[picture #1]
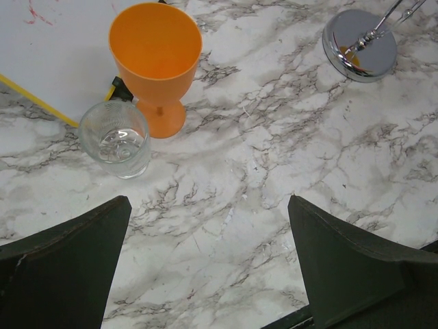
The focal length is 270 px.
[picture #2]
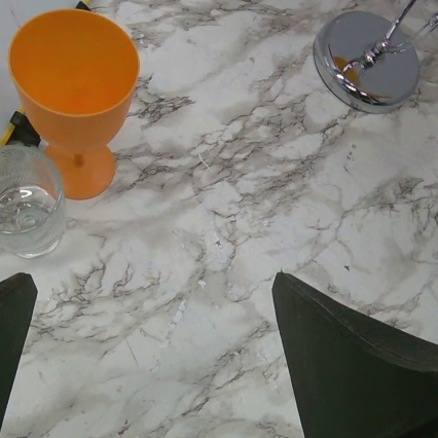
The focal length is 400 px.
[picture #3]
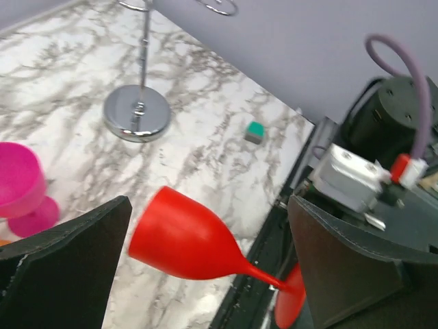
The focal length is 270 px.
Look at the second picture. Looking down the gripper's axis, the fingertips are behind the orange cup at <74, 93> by 220 mm.
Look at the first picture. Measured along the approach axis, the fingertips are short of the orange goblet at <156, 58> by 213 mm.
